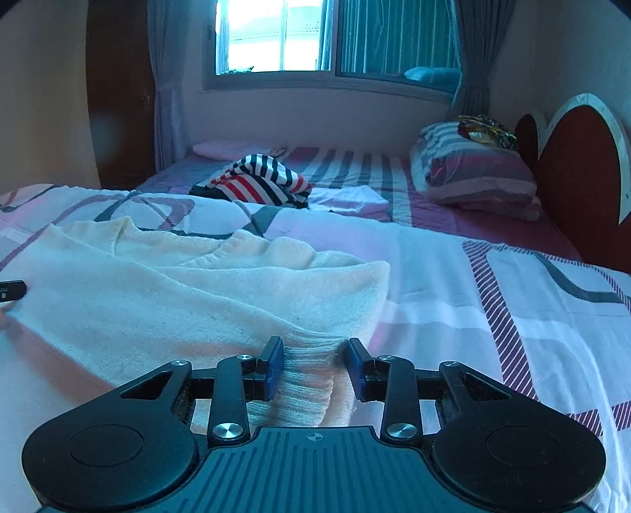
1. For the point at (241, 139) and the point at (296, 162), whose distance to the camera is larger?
The point at (241, 139), by depth.
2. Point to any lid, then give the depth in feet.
I can't see the lid here.
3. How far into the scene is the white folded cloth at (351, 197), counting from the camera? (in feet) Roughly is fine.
Roughly 3 feet.
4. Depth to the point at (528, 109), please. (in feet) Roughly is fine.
Estimated at 4 feet.
